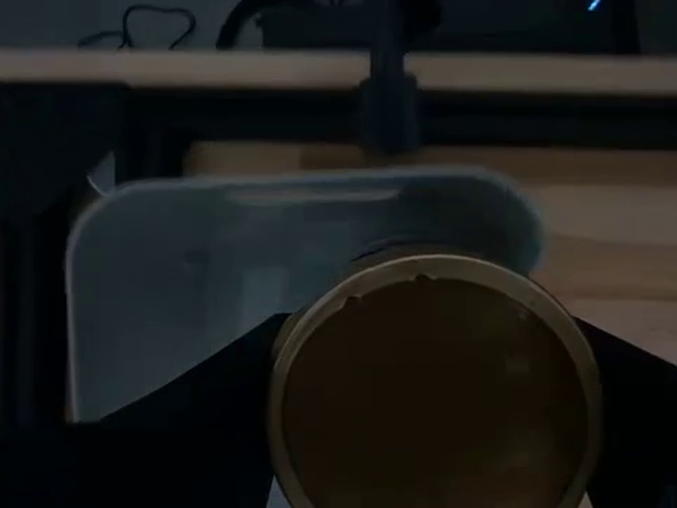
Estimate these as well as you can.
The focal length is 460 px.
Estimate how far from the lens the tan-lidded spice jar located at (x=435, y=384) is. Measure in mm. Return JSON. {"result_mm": 81}
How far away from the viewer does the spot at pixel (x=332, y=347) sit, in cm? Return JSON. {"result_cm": 8.2}
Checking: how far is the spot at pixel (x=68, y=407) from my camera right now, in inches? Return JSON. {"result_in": 8.9}
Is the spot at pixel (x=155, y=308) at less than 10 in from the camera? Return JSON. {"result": true}
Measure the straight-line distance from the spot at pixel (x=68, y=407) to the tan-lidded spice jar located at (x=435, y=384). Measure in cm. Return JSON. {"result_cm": 21.2}
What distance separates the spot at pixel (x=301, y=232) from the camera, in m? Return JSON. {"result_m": 0.190}
